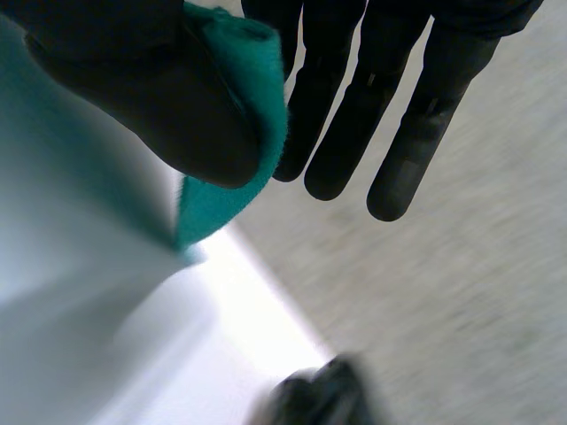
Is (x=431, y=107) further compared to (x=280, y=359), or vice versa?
(x=280, y=359)

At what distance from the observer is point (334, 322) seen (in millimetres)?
575

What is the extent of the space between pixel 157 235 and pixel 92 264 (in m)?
0.10

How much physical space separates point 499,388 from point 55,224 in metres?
0.64

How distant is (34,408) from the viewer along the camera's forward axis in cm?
18.7

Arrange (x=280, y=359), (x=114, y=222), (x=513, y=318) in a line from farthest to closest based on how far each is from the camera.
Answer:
(x=513, y=318) → (x=280, y=359) → (x=114, y=222)

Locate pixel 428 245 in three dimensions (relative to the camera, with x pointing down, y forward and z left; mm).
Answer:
(55, 527, -224)

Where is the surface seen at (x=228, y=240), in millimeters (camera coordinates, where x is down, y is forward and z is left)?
(47, 532, 79)

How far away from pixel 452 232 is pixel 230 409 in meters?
0.39

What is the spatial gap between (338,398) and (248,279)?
288 mm

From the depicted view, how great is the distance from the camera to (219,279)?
0.43m

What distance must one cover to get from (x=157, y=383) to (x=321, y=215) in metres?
0.35

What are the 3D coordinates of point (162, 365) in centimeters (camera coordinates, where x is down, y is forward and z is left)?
(12.4, 27.6, 9.4)

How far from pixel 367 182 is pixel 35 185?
41.6cm

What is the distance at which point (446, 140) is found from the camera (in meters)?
0.50

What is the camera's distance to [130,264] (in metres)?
0.32

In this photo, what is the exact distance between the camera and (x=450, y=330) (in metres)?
0.54

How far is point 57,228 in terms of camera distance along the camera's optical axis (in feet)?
0.90

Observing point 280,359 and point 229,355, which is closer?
point 229,355

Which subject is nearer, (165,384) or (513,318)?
(165,384)

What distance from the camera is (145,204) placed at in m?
0.40

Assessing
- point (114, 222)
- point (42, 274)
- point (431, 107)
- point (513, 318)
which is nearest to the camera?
point (431, 107)

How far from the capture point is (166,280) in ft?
1.14
